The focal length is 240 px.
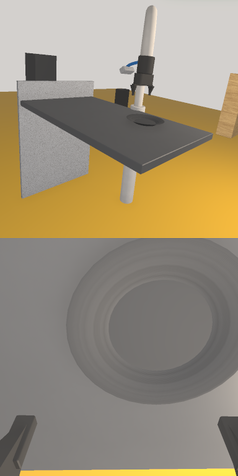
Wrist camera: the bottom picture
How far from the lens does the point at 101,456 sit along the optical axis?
1.239ft

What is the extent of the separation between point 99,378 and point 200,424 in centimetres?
15.9

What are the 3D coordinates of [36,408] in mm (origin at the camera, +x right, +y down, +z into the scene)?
(-107, 67, 320)

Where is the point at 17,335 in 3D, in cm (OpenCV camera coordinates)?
(-10.6, -2.2, 25.6)

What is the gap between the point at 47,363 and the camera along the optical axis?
0.904 feet

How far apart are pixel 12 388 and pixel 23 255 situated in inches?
6.44

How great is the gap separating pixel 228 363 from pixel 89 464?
0.888 feet

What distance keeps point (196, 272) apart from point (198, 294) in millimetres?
23

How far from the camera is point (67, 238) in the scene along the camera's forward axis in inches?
7.85

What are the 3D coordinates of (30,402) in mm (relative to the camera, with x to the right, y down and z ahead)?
(-114, 59, 314)

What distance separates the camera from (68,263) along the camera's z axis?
0.692 feet

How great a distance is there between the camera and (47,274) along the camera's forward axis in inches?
8.56

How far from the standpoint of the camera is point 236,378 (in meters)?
0.278

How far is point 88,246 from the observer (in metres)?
0.202

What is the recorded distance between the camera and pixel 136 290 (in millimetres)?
218

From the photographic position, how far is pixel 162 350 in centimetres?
25.5

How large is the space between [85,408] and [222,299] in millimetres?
205
